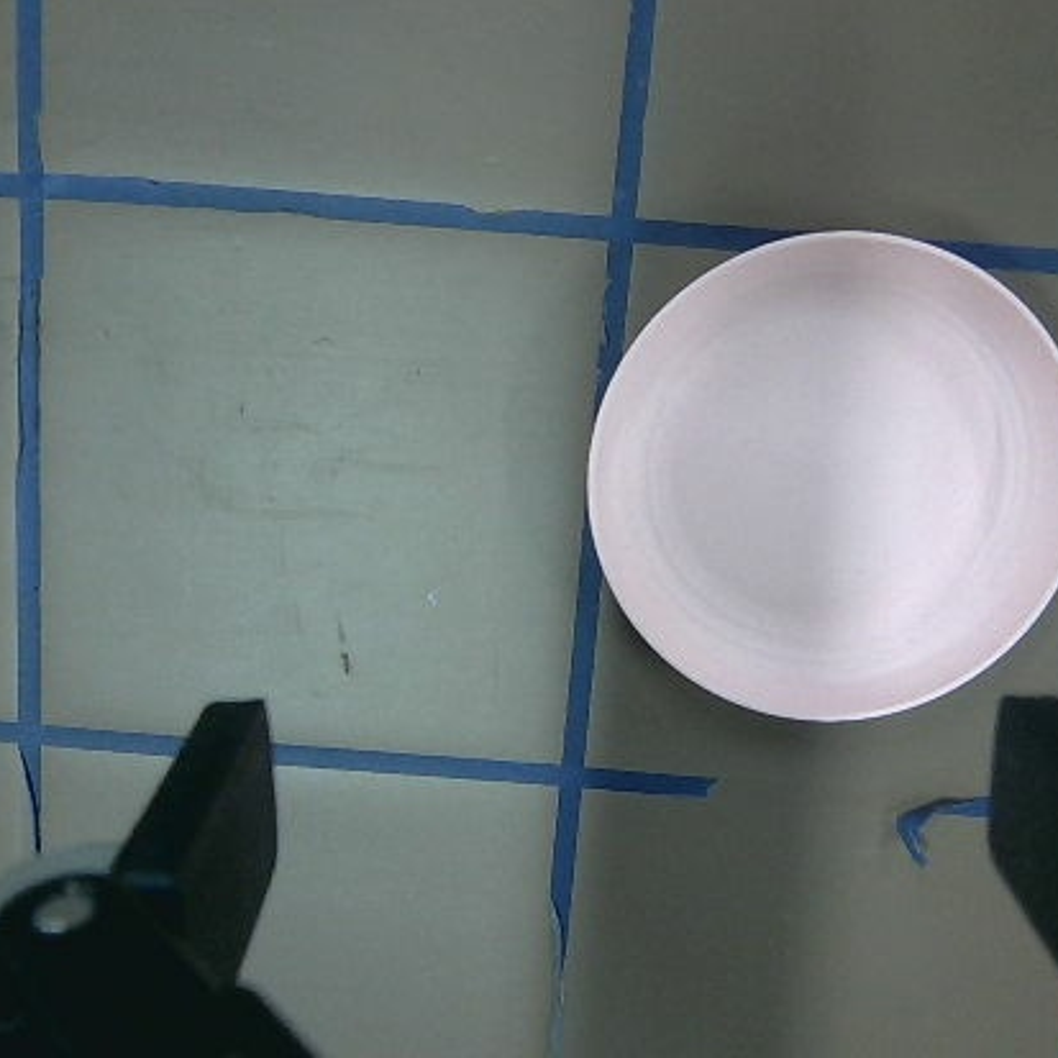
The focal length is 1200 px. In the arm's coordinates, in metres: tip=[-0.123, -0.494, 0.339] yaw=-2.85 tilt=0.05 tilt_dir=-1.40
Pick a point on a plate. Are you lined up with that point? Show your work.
Plate: at (838, 475)
Spot straight below the gripper: (585, 406)
Gap right in the image: about 0.104 m
Gap up in the image: about -0.030 m
Image right, in the arm's axes = (cos(yaw), sin(yaw)) = (cos(-2.85), sin(-2.85)) = (-0.958, -0.287)
Image up, in the arm's axes = (-sin(yaw), cos(yaw)) = (0.287, -0.958)
Move = gap right * image right + gap up * image up = 0.104 * (-0.958, -0.287) + (-0.030) * (0.287, -0.958) = (-0.108, -0.001) m
New position = tip + move = (-0.123, -0.494) + (-0.108, -0.001) = (-0.231, -0.495) m
Distance to move = sqrt((-0.108)^2 + (-0.001)^2) = 0.108 m
Lined up (within 0.02 m)? 0.108 >= 0.02, so no
